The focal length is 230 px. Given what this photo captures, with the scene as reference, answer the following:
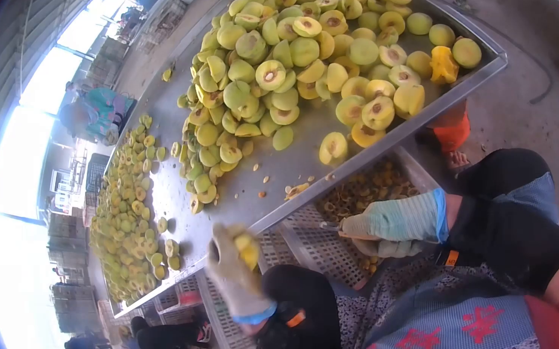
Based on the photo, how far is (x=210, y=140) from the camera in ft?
1.935

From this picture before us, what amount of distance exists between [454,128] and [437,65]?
0.801 ft

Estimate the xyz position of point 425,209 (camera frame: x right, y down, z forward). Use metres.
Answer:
(0.166, 0.041, 0.226)

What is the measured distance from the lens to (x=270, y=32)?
1.339 ft

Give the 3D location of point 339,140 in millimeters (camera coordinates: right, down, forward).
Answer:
(105, -61, 400)

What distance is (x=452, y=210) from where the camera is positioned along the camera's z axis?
8.20 inches

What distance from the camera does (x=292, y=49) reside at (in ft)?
1.311

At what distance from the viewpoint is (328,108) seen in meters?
0.475

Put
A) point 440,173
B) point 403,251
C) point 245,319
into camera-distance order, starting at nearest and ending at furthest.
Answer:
1. point 403,251
2. point 245,319
3. point 440,173

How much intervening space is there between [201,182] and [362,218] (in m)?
0.487

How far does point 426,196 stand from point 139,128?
1.389 meters

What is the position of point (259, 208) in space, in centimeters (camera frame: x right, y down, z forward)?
(-4.6, 7.8, 52.5)

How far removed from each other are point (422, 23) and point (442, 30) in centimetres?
5.8

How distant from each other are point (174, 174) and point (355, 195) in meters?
0.681

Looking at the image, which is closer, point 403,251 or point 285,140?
point 403,251

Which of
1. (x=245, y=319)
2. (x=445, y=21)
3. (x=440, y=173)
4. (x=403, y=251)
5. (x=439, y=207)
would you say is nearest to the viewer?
(x=439, y=207)

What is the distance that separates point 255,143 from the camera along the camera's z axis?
58.8 cm

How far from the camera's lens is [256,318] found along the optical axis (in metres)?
0.280

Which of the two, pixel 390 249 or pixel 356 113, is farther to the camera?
pixel 356 113

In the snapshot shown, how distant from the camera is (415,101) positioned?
1.024 ft

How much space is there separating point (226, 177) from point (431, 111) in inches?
20.25

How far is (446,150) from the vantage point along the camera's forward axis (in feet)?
1.960

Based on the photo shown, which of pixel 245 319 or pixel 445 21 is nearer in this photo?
pixel 245 319
